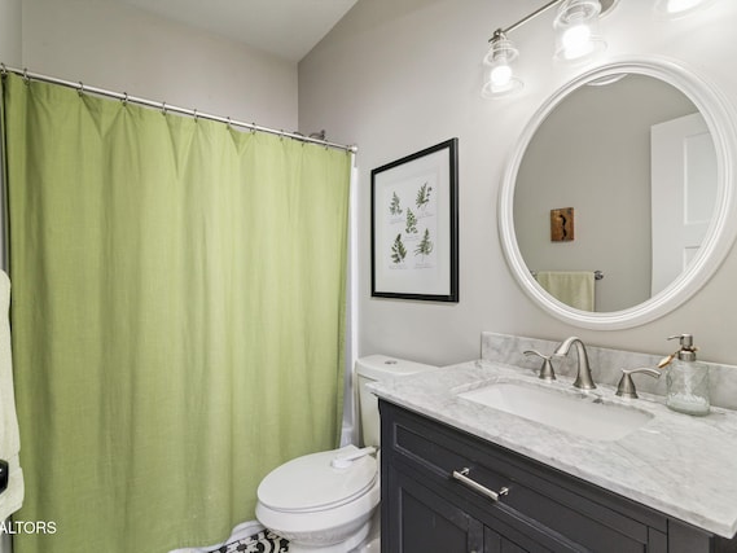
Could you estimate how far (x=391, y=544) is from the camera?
1.06m

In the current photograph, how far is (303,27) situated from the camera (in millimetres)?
2223

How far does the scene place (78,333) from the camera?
4.33 feet

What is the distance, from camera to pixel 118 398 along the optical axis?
1400mm

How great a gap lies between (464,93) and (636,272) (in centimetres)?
93

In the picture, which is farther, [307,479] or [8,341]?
[307,479]

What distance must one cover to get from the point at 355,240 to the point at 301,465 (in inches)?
46.9

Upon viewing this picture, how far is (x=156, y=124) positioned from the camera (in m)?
1.48

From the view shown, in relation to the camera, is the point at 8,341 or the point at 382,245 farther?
the point at 382,245

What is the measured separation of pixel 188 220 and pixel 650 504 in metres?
1.70

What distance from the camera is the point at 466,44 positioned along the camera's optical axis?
4.82 ft

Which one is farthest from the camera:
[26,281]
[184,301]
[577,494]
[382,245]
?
[382,245]

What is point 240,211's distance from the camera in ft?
5.54

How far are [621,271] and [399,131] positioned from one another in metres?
1.17

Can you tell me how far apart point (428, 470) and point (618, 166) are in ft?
3.44

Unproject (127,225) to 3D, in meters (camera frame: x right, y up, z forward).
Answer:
(-0.99, 0.21, 1.42)

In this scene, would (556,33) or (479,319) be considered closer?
(556,33)

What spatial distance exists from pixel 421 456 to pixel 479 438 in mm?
213

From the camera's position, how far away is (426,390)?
1.07 metres

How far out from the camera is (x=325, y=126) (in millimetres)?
2344

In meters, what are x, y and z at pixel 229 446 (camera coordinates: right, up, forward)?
(-0.65, -0.79, 1.63)

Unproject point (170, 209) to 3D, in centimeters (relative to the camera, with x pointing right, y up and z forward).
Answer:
(-87, 29, 151)

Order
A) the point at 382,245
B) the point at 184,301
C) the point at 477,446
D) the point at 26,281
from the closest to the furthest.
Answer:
1. the point at 477,446
2. the point at 26,281
3. the point at 184,301
4. the point at 382,245
